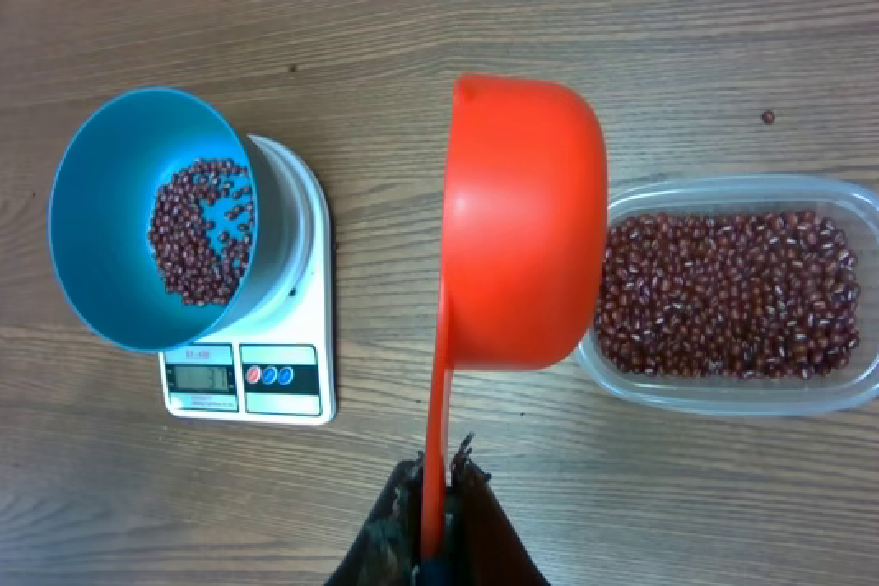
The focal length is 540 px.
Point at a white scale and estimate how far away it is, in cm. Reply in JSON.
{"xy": [251, 376], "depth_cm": 41.2}
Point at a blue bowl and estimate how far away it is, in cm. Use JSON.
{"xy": [155, 129], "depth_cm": 37.0}
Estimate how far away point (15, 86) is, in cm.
51.0
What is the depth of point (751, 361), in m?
0.293
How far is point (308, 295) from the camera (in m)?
0.393
